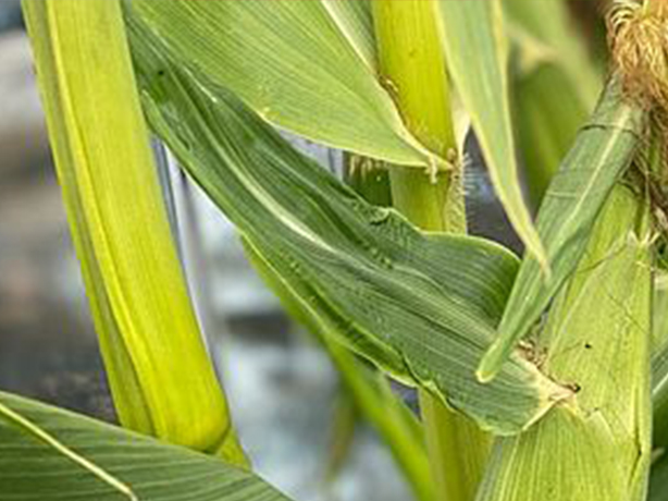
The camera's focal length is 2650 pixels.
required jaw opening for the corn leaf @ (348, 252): 3.6 cm.
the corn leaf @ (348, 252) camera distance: 71.2 cm.
